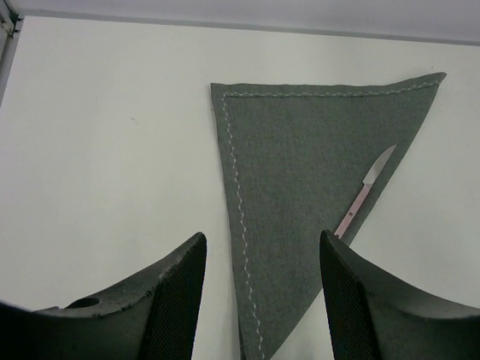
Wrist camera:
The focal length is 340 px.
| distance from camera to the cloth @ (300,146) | 57.1cm. |
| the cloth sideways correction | 6.3cm to the right. |
